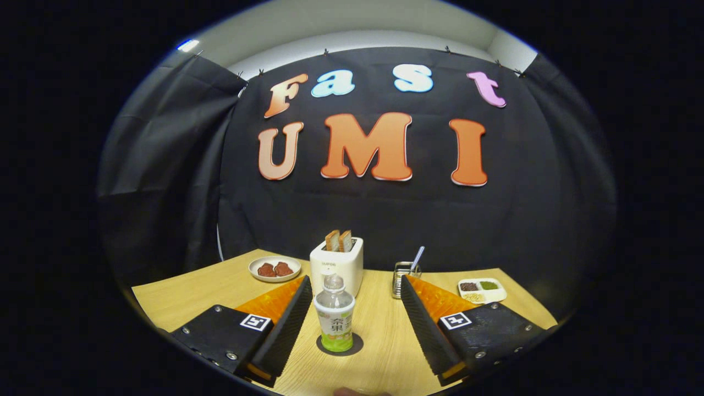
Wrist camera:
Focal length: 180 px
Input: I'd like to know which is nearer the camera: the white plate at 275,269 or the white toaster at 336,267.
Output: white toaster
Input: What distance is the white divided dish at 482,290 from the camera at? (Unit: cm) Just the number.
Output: 37.1
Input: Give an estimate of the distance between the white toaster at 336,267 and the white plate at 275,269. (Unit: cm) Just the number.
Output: 29.3
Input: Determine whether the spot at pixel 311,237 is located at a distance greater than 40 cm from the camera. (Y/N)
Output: Y.
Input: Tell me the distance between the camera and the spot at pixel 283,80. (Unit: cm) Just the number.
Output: 71.6
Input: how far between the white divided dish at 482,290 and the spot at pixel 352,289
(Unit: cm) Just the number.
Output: 38.0
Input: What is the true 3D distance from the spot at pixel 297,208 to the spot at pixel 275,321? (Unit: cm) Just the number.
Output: 65.4
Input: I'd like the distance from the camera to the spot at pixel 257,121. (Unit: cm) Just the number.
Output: 75.4
